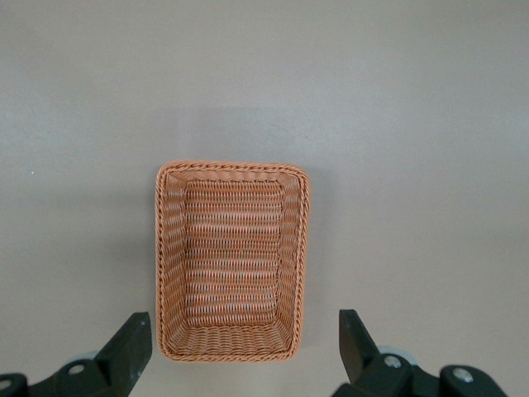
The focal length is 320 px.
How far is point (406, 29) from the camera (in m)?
0.547
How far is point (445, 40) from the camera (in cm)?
55.2
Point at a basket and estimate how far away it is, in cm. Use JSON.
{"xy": [232, 261], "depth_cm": 58.1}
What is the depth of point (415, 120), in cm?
56.8
